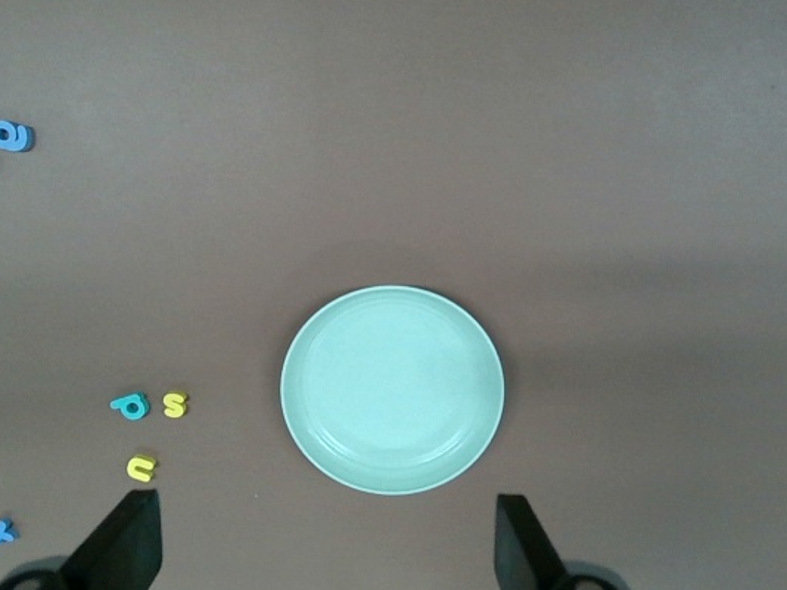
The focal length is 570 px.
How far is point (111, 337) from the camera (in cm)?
53.5
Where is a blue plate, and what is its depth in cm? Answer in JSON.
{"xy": [391, 373], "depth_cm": 52.5}
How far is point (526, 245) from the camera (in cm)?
49.6
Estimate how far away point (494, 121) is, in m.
0.475
